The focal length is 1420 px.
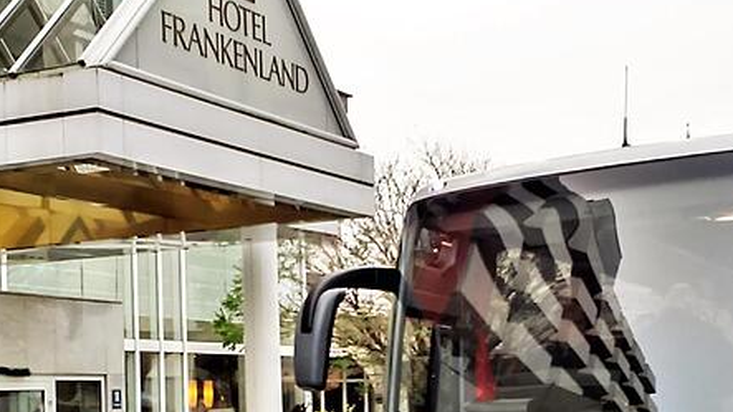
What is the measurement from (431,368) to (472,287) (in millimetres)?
440

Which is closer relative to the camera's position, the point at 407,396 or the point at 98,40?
the point at 407,396

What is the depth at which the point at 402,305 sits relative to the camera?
6946 mm

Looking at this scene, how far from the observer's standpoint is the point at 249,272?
15.8 metres

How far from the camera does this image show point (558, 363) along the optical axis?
6340 millimetres

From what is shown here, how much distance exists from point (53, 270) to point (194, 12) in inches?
349

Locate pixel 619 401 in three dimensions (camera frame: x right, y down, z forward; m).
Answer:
(1.09, 0.84, 6.15)

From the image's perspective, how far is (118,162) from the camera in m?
10.2

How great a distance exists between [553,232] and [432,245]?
2.07 feet

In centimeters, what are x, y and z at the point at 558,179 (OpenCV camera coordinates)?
(90, -12, 673)

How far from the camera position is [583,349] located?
6.32 meters

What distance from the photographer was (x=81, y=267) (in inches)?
843

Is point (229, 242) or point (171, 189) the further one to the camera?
point (229, 242)

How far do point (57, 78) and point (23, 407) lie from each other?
7.15m

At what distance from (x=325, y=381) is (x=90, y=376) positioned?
1104 centimetres

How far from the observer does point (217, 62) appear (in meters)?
12.2

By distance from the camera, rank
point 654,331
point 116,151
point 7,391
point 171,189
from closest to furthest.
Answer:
point 654,331 < point 116,151 < point 171,189 < point 7,391

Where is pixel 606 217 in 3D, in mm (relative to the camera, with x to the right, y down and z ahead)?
(1096, 54, 6541)

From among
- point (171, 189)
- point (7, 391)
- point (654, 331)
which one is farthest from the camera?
point (7, 391)

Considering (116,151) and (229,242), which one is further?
(229,242)

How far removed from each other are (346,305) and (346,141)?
617 inches

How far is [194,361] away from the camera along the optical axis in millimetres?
27094

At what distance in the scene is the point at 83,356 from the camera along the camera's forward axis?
17.2 metres
